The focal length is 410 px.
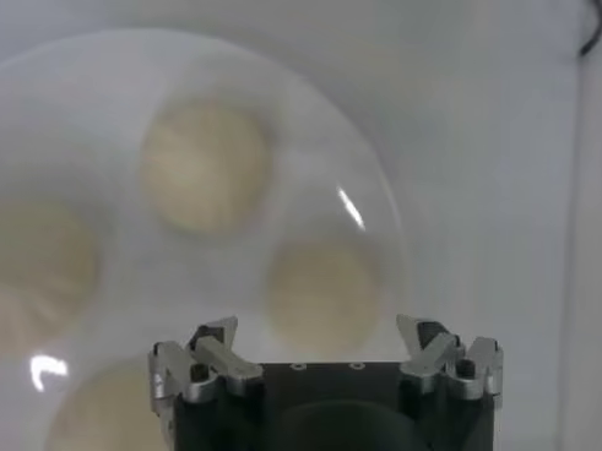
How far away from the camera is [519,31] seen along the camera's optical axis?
369 millimetres

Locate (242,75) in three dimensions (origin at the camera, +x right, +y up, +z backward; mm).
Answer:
(-38, 97, -261)

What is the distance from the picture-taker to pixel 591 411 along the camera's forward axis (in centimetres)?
37.7

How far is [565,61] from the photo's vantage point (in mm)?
387

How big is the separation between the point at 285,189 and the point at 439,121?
0.487 ft

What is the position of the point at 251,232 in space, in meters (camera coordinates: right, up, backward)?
(-0.033, -0.005, -0.274)

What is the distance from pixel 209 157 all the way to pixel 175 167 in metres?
0.02

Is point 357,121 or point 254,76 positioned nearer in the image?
point 254,76

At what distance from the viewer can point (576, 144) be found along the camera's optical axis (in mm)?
387

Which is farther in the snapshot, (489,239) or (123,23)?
(489,239)

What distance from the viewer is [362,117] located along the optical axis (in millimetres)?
310

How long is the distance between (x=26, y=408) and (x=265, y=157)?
0.679ft

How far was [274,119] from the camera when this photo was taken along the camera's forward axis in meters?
0.27

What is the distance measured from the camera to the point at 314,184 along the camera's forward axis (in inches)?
11.32

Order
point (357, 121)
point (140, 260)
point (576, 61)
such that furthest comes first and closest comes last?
point (576, 61) → point (357, 121) → point (140, 260)

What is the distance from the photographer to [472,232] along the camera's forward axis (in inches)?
13.37

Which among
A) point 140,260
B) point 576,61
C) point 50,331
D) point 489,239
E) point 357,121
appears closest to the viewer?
point 50,331

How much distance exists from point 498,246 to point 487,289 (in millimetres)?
39

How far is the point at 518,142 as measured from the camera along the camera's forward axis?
1.186 feet

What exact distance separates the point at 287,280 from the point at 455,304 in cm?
14.7

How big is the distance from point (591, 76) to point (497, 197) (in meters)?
0.18

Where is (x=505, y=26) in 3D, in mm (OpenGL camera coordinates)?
(184, 179, -364)
